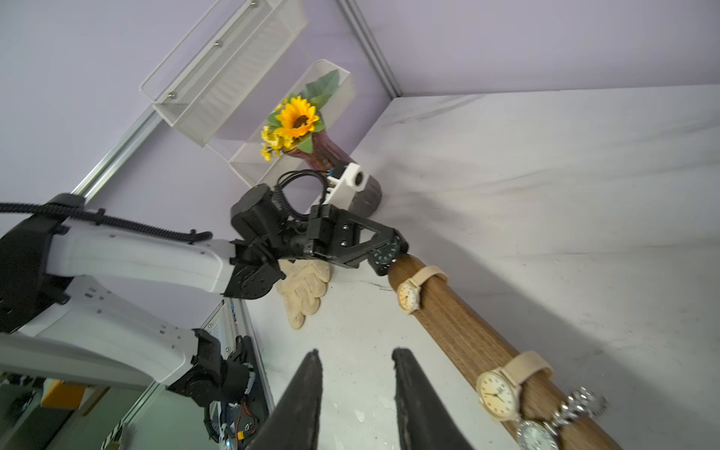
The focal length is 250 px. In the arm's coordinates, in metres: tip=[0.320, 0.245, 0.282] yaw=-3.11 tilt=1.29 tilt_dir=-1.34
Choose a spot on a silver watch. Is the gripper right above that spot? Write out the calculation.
Silver watch: at (535, 435)
Spot straight below the gripper: (504, 438)
Gap right in the image ≈ 0.036 m
Gap up in the image ≈ -0.007 m
Image right, in the arm's axes = (cos(yaw), sin(yaw)) = (cos(-3.11), sin(-3.11)) = (-1.000, -0.032)
Image up, in the arm's axes = (-sin(yaw), cos(yaw)) = (0.032, -1.000)
Move = gap right × image right + gap up × image up = 0.036 × (-1.000, -0.032) + (-0.007) × (0.032, -1.000) = (-0.036, 0.006) m
Goal = tip + move = (0.320, 0.245) + (-0.036, 0.006) = (0.284, 0.251) m
Distance to move = √((-0.036)² + 0.006²) = 0.036 m
Lined up (within 0.02 m)? 0.036 ≥ 0.02, so no
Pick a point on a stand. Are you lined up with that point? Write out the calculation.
Stand: at (460, 330)
Spot straight below the gripper: (504, 438)
Gap right in the image ≈ 0.002 m
Gap up in the image ≈ 0.071 m
Image right, in the arm's axes = (cos(yaw), sin(yaw)) = (cos(-3.11), sin(-3.11)) = (-1.000, -0.032)
Image up, in the arm's axes = (-sin(yaw), cos(yaw)) = (0.032, -1.000)
Move = gap right × image right + gap up × image up = 0.002 × (-1.000, -0.032) + 0.071 × (0.032, -1.000) = (0.000, -0.071) m
Goal = tip + move = (0.320, 0.245) + (0.000, -0.071) = (0.320, 0.174) m
Distance to move = √(0.000² + (-0.071)²) = 0.071 m
Lined up (within 0.02 m)? 0.071 ≥ 0.02, so no
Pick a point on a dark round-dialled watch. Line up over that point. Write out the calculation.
Dark round-dialled watch: at (383, 254)
Spot straight below the gripper: (504, 438)
Gap right in the image ≈ -0.061 m
Gap up in the image ≈ 0.167 m
Image right, in the arm's axes = (cos(yaw), sin(yaw)) = (cos(-3.11), sin(-3.11)) = (-1.000, -0.032)
Image up, in the arm's axes = (-sin(yaw), cos(yaw)) = (0.032, -1.000)
Move = gap right × image right + gap up × image up = -0.061 × (-1.000, -0.032) + 0.167 × (0.032, -1.000) = (0.066, -0.165) m
Goal = tip + move = (0.320, 0.245) + (0.066, -0.165) = (0.386, 0.080) m
Distance to move = √(0.066² + (-0.165)²) = 0.178 m
Lined up already (within 0.02 m)? 0.178 ≥ 0.02, so no
